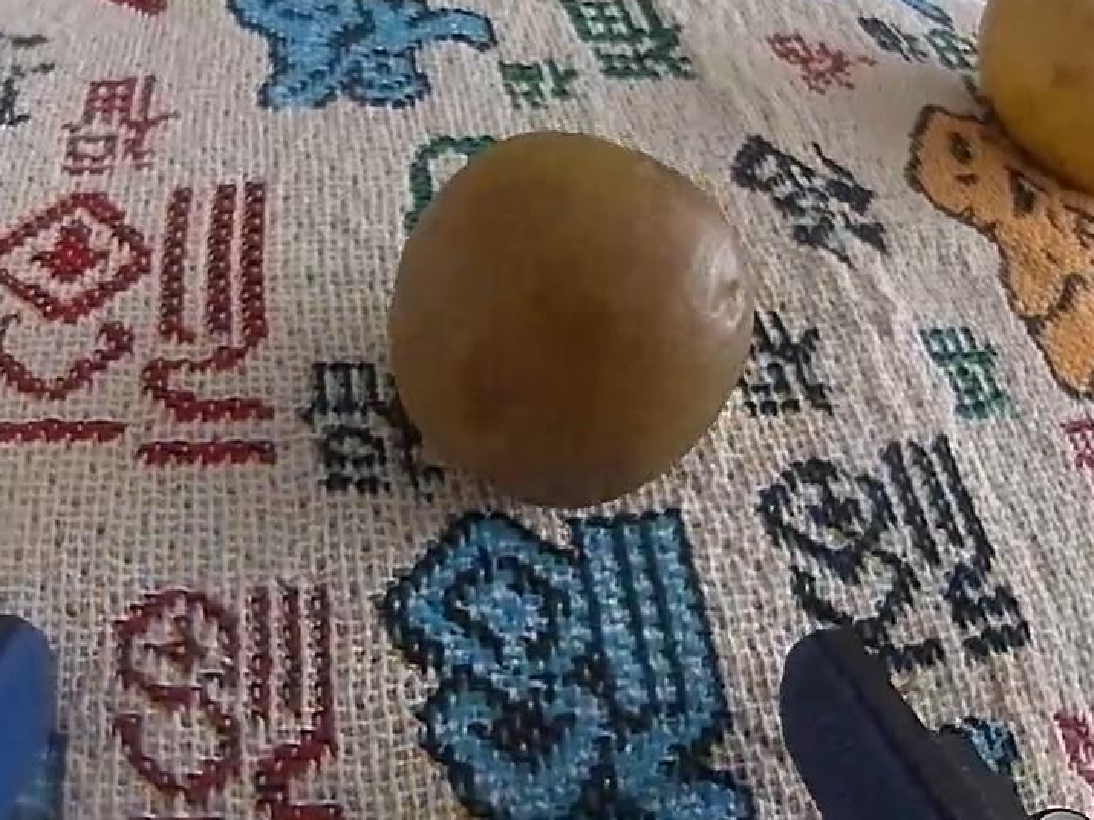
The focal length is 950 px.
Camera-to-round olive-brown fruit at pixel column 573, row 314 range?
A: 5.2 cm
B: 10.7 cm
B
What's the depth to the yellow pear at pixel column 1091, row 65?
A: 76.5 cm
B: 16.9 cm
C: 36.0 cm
B
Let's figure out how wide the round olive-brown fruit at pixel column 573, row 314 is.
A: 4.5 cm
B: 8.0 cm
A
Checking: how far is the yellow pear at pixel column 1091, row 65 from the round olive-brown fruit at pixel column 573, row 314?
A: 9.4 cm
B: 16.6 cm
B
